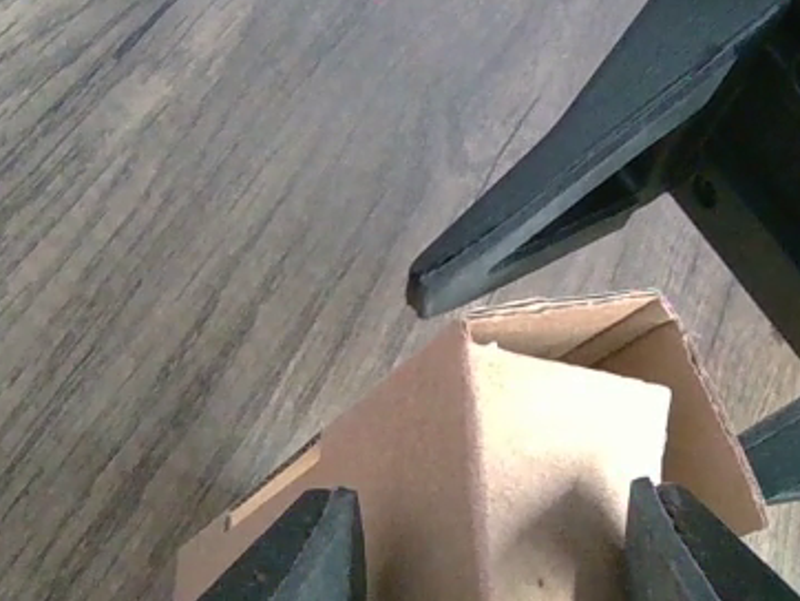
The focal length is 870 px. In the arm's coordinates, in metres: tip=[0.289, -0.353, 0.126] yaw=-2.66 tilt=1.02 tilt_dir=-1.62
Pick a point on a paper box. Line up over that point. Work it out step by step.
Paper box: pixel (491, 458)
Going straight down, the gripper lands at: (493, 539)
Offset right in the picture ≈ -0.008 m
Offset up in the picture ≈ 0.006 m
Picture right, in the arm's axes = (cos(yaw), sin(yaw)) = (cos(-2.66), sin(-2.66)) = (-0.886, -0.463)
Picture up, in the arm's axes = (-sin(yaw), cos(yaw)) = (0.463, -0.886)
Move = offset right × picture right + offset up × picture up = -0.008 × (-0.886, -0.463) + 0.006 × (0.463, -0.886) = (0.010, -0.002) m
Goal = tip + move = (0.289, -0.353) + (0.010, -0.002) = (0.299, -0.355) m
Distance to move = √(0.010² + (-0.002)²) = 0.010 m
Already lined up (within 0.02 m)? 0.010 < 0.02, so yes
